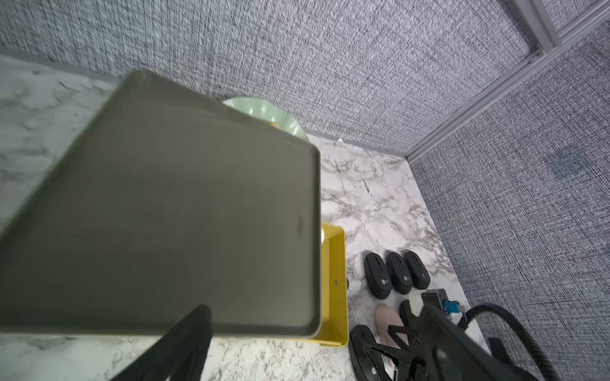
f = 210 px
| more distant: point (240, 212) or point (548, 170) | point (548, 170) |
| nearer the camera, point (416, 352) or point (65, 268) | point (416, 352) |
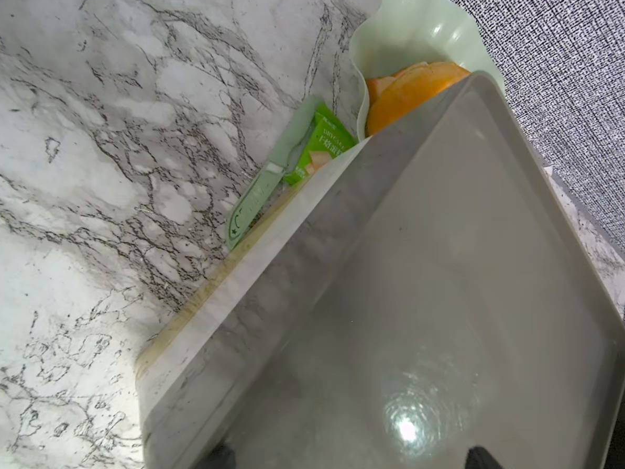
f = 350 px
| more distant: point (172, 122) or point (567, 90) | point (567, 90) |
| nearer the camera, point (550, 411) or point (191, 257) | point (550, 411) |
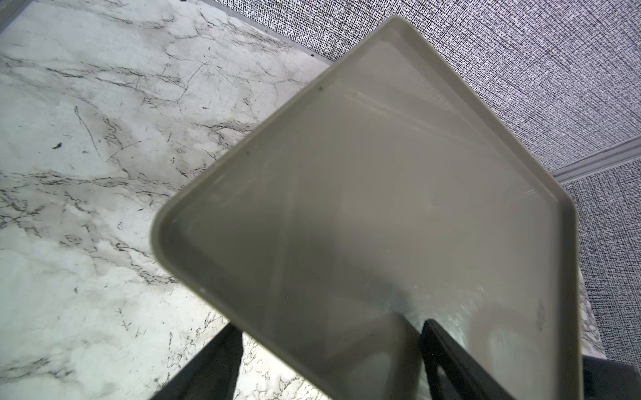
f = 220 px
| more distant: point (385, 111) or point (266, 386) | point (266, 386) |
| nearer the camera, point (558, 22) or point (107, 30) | point (107, 30) |
